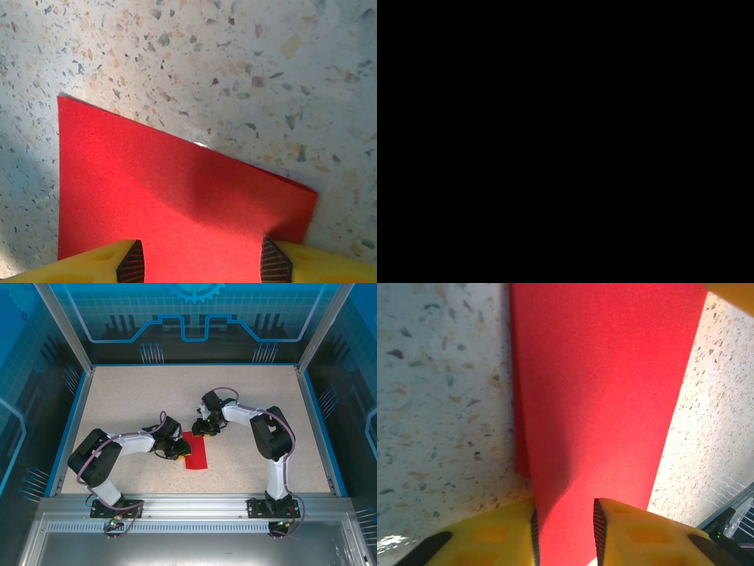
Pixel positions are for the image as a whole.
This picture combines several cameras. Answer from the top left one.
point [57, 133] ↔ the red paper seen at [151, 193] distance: 4.8 cm.
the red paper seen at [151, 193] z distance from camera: 10.9 cm.
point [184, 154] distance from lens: 9.6 cm.
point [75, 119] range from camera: 11.7 cm.
